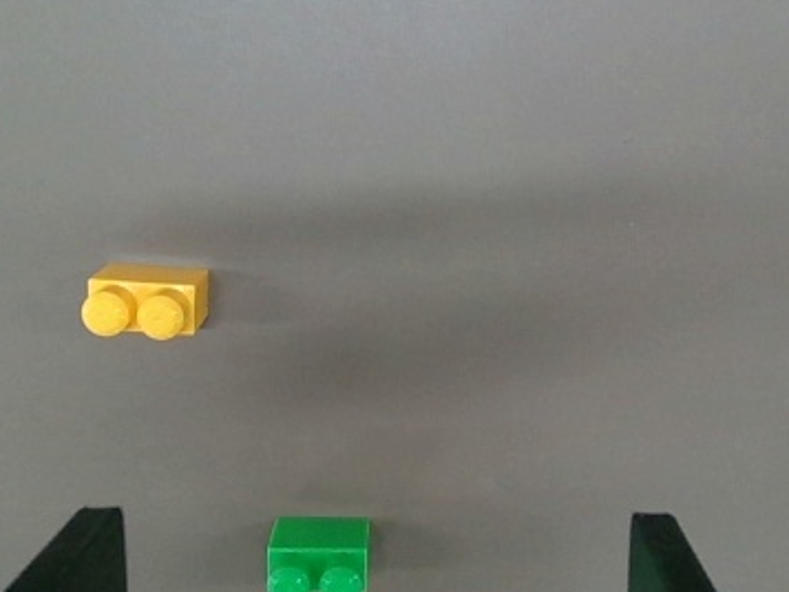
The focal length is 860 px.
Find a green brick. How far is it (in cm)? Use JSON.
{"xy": [312, 553], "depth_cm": 53.6}
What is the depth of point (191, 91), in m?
0.516
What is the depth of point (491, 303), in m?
0.549
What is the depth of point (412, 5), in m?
0.512
